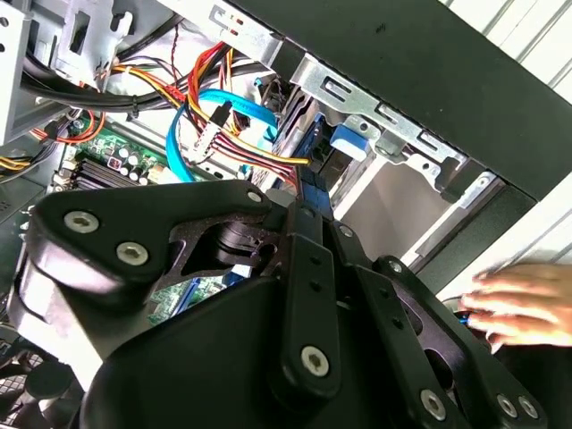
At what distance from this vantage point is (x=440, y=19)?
0.393 ft

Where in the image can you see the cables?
(214, 116)

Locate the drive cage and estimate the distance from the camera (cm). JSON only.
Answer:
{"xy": [357, 97], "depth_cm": 13.9}

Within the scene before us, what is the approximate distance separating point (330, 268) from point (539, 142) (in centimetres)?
11.2

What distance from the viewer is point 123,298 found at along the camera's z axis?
0.066 m

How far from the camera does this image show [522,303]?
368 mm

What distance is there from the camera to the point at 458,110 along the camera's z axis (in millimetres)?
136

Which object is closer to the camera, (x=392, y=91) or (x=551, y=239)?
(x=392, y=91)

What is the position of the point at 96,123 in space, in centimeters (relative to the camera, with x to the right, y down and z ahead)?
(-15.7, -7.5, 29.4)

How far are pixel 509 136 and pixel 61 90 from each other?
242 mm

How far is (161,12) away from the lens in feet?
0.884

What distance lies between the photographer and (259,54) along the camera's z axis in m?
0.132

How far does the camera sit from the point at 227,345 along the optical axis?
2.63 inches

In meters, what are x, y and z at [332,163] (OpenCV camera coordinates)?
(0.023, -0.024, 0.170)

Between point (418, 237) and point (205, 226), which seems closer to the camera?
point (205, 226)

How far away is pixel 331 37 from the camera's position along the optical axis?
12.3 cm

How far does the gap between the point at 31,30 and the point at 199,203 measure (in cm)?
28.1

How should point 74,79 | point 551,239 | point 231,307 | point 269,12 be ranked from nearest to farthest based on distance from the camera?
1. point 231,307
2. point 269,12
3. point 74,79
4. point 551,239

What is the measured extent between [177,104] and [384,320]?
20.0cm
